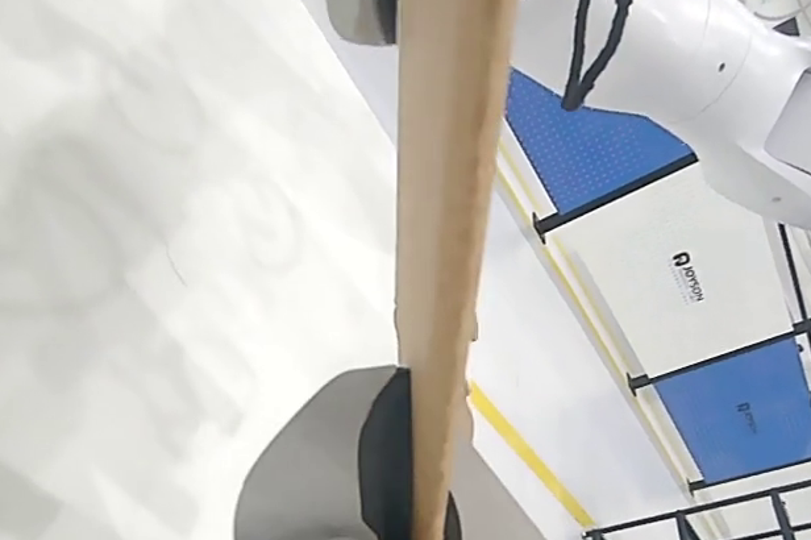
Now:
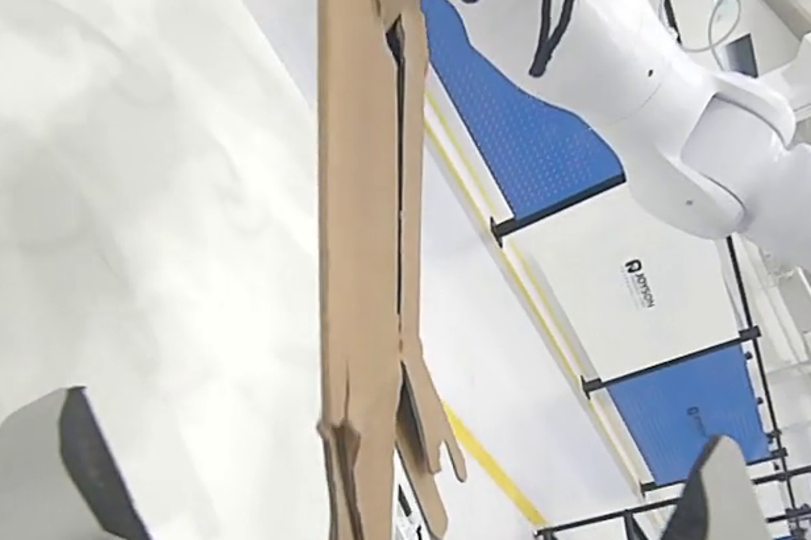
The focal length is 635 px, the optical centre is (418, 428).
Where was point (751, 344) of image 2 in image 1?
[805, 337]
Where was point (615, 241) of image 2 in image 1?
[661, 234]
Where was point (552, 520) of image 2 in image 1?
[600, 521]
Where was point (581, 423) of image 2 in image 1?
[628, 421]
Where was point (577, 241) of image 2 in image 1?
[622, 235]
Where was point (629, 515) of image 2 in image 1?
[682, 516]
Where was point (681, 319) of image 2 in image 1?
[731, 312]
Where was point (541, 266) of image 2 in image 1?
[585, 262]
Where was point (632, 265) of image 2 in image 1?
[679, 258]
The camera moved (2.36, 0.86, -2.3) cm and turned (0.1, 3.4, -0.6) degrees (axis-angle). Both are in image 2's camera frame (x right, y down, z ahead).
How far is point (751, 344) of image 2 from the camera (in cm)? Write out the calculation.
Same point in image 1: (805, 337)
Lens distortion: small
With the camera's turn undone = (805, 337) rotated by (-0.1, -3.4, 0.6) degrees = (756, 345)
Shift in x = 756 − 751 = 5 px, too small to triangulate
Estimated depth ≈ 372.5 cm
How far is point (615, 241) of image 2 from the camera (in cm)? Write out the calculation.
Same point in image 1: (661, 234)
Lens distortion: small
With the camera's turn undone = (661, 234) rotated by (-0.1, -3.4, 0.6) degrees = (621, 241)
Shift in x = 621 − 615 = 6 px, too small to triangulate
Estimated depth ≈ 343.6 cm
